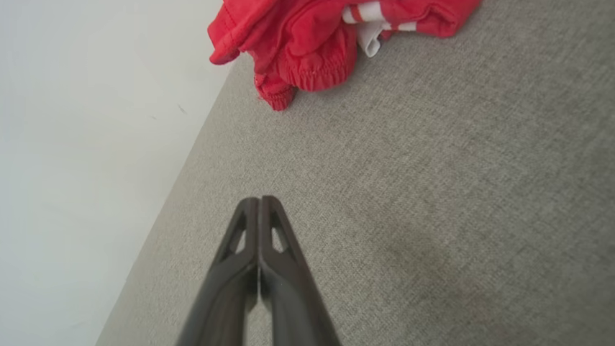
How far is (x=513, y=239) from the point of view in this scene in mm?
128

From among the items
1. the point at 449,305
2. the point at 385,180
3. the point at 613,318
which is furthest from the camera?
the point at 385,180

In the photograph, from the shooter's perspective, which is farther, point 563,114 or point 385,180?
point 385,180

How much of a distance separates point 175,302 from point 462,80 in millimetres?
306

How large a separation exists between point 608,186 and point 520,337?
54 millimetres

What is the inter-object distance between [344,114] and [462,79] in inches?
2.86

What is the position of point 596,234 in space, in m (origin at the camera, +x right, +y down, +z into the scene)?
(0.086, 0.018, 0.112)

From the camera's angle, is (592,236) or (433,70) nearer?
(592,236)

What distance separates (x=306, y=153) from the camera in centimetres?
23.6

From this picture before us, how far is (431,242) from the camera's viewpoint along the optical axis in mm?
148

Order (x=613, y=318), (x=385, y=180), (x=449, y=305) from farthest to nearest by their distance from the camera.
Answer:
(x=385, y=180) > (x=449, y=305) > (x=613, y=318)

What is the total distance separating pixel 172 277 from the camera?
1.166 feet

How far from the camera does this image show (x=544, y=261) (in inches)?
4.69

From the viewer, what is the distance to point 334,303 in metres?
0.175

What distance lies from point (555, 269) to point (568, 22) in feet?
0.290

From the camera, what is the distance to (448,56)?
17.0cm

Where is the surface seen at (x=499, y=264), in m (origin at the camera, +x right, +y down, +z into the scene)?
(0.066, 0.032, 0.128)

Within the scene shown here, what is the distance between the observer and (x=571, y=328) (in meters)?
0.110

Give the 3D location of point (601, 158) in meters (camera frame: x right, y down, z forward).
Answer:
(0.091, -0.004, 0.116)

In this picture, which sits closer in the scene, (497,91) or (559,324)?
(559,324)

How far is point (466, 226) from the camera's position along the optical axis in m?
0.140

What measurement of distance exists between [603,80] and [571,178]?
0.110 ft
